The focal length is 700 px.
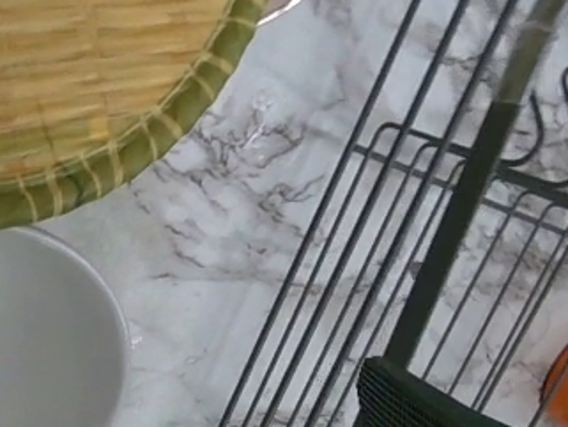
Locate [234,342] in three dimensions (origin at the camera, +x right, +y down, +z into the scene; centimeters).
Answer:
(-2.4, 6.2, 32.8)

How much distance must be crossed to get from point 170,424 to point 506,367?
0.888 feet

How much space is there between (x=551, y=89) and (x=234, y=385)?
234 mm

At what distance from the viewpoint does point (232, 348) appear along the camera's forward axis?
32.9 centimetres

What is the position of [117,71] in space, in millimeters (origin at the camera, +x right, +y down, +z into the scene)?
(-46, -39, 193)

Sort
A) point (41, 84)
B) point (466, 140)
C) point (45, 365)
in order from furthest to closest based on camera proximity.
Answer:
point (466, 140), point (45, 365), point (41, 84)

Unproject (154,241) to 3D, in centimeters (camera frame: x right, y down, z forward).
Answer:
(-5.3, 1.2, 28.0)

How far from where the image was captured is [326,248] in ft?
1.12

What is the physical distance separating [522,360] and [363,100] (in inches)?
10.72

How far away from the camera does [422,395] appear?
11.8 cm

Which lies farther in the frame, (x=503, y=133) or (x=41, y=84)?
(x=503, y=133)

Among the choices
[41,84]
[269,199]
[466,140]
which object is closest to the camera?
[41,84]

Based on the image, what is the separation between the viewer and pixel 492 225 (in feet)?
1.38

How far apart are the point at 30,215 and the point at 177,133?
1.93 inches

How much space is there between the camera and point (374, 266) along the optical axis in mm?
371

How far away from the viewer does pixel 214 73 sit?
0.674 ft

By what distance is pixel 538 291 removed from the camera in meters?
0.48

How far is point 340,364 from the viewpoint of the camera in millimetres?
295

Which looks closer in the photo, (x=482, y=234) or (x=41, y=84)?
(x=41, y=84)

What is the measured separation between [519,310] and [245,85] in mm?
282

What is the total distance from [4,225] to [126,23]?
6.5 cm

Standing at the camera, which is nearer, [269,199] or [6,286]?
[6,286]

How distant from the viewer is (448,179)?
1.243ft
